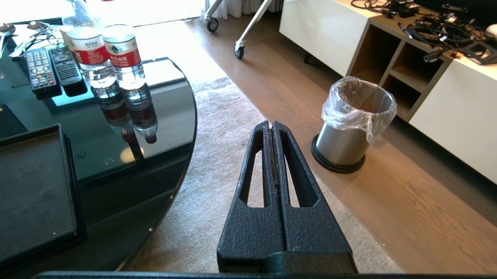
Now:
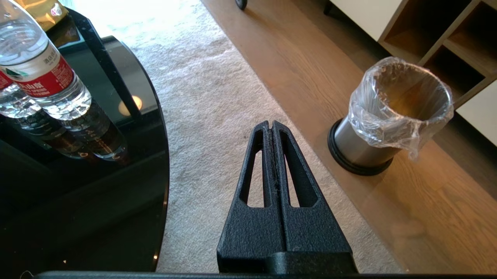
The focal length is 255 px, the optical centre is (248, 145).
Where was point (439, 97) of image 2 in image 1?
[386, 101]
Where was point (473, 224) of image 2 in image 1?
[435, 209]
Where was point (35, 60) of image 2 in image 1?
[129, 42]
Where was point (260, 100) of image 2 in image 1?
[255, 119]
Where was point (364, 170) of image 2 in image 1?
[342, 168]
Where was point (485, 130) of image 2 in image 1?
[431, 134]
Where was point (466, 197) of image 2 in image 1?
[427, 190]
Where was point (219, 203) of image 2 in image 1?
[222, 192]
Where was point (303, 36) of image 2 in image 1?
[288, 77]
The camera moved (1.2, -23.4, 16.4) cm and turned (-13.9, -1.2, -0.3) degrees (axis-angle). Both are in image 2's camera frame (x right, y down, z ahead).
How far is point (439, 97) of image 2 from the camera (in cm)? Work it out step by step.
In image 1: (386, 101)
Lens distortion: small
Corrected for the turn = (386, 101) rotated by (13.9, 1.2, 0.3) degrees = (404, 33)
Disparity in y = 33 - 97 = -64 px
Pixels from centre = 33 - 145 = -112 px
Depth = (focal length * move down - pixels from centre * move ahead) / disparity = (255 * (-23.4) - (-112) * 16.4) / (-64) = (-5967 - (-1836.8)) / (-64) = -4130.2 / (-64) = 64.5 cm
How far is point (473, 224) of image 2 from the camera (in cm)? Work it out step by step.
In image 1: (435, 209)
Lens distortion: small
Corrected for the turn = (435, 209) rotated by (13.9, 1.2, 0.3) degrees = (437, 147)
Disparity in y = 147 - 224 = -77 px
Pixels from centre = 147 - 145 = 2 px
Depth = (focal length * move down - pixels from centre * move ahead) / disparity = (255 * (-23.4) - 2 * 16.4) / (-77) = (-5967 - 32.8) / (-77) = -5999.8 / (-77) = 77.9 cm
